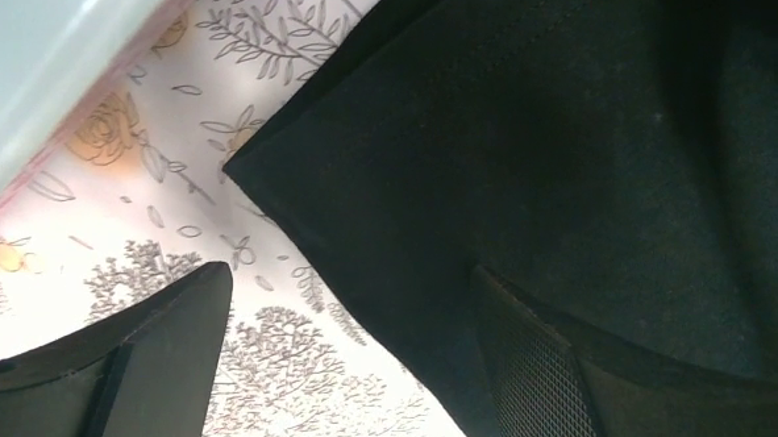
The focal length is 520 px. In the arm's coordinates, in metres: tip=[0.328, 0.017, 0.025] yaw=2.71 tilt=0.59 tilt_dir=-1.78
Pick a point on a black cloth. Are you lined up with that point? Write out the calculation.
Black cloth: pixel (549, 113)
Going straight down, the gripper lands at: (350, 264)
Gap right in the picture ≈ 0.053 m
Gap up in the picture ≈ 0.048 m
Picture right, in the arm's axes = (cos(yaw), sin(yaw)) = (cos(2.71), sin(2.71)) = (-0.908, 0.418)
Picture up, in the arm's axes = (-sin(yaw), cos(yaw)) = (-0.418, -0.908)
Move = gap right × picture right + gap up × picture up = 0.053 × (-0.908, 0.418) + 0.048 × (-0.418, -0.908) = (-0.068, -0.021) m
Target = tip + move = (0.328, 0.017) + (-0.068, -0.021) = (0.260, -0.004) m
Length of the move = √((-0.068)² + (-0.021)²) = 0.071 m
Lined up (within 0.02 m)? 0.071 ≥ 0.02, so no
